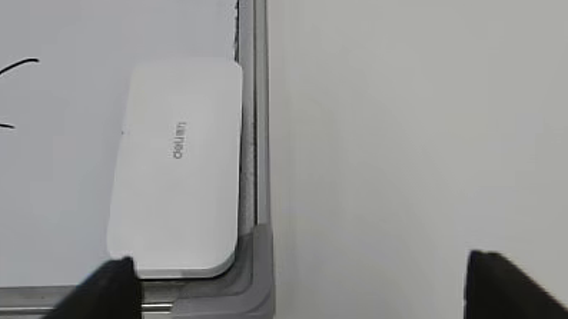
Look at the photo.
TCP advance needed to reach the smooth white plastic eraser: 193 millimetres
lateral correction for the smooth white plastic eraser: Left
